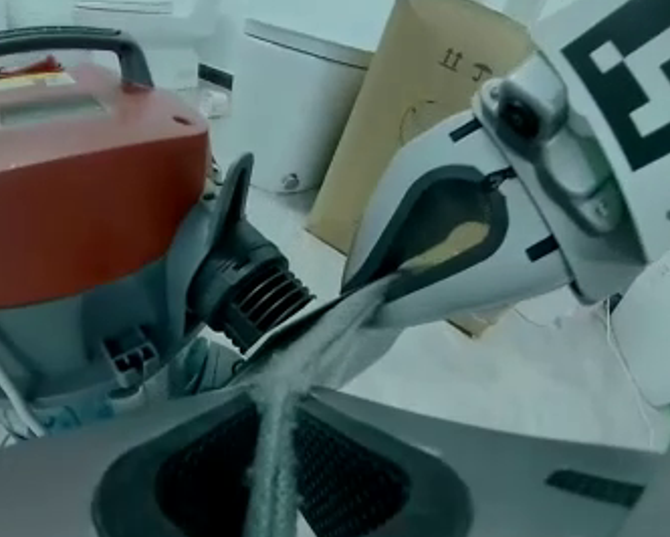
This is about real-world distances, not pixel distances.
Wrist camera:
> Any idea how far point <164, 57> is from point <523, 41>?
Close to 1498 mm.
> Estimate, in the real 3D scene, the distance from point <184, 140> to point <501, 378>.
Straight line: 855 mm.
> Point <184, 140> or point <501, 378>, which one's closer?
It's point <184, 140>.
